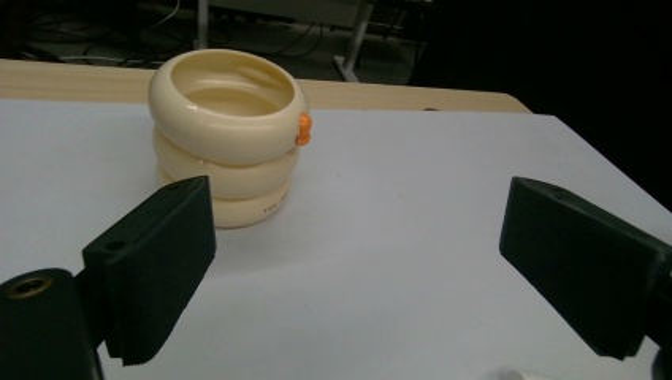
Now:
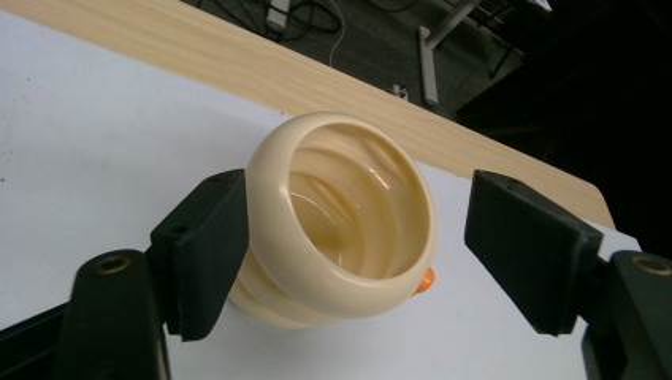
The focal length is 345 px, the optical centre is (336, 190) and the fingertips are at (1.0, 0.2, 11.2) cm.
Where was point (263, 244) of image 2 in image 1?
[166, 125]
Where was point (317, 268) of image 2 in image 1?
[201, 118]
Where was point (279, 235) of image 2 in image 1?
[171, 110]
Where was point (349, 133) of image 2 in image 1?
[224, 69]
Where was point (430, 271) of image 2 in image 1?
[305, 115]
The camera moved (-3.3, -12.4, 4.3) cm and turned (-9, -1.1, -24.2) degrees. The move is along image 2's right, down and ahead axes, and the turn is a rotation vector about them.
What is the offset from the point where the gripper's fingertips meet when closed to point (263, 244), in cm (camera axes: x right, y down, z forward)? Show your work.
Same point in image 1: (166, 125)
Lens distortion: small
Without the rotation = (166, 125) rotated by (9, 1.1, 24.2) degrees = (219, 2)
Parallax in y = 2 - 244 = -242 px
Pixels from centre = 2 - 190 = -188 px
Depth = (focal length · move down - pixels from centre · move ahead) / parallax = (345 · (-12.4) - (-188) · 4.3) / (-242) = (-4278 - (-808.4)) / (-242) = -3469.6 / (-242) = 14.3 cm
Right of the camera = (x - centre x) · depth / focal length = (263 - 336) · 14.3 / 345 = -3.0 cm
Down from the camera = (y - centre y) · depth / focal length = (244 - 190) · 14.3 / 345 = 2.2 cm
From the fingertips = (right, down, depth) - fingertips = (-3.0, 2.2, 14.3) - (1.0, 0.2, 11.2) = (-4.0, 2.0, 3.1) cm
Would closing now pinch that exact spot? no
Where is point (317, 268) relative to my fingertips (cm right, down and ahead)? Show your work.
Same point in image 1: (201, 118)
Lens distortion: small
Without the rotation = (201, 118) rotated by (9, 1.1, 24.2) degrees = (256, 10)
Parallax in y = 10 - 268 = -258 px
Pixels from centre = 10 - 190 = -180 px
Depth = (focal length · move down - pixels from centre · move ahead) / parallax = (345 · (-12.4) - (-180) · 4.3) / (-258) = (-4278 - (-774)) / (-258) = -3504 / (-258) = 13.6 cm
Right of the camera = (x - centre x) · depth / focal length = (317 - 336) · 13.6 / 345 = -0.7 cm
Down from the camera = (y - centre y) · depth / focal length = (268 - 190) · 13.6 / 345 = 3.1 cm
From the fingertips = (right, down, depth) - fingertips = (-0.7, 3.1, 13.6) - (1.0, 0.2, 11.2) = (-1.7, 2.9, 2.4) cm
Would closing now pinch that exact spot? no
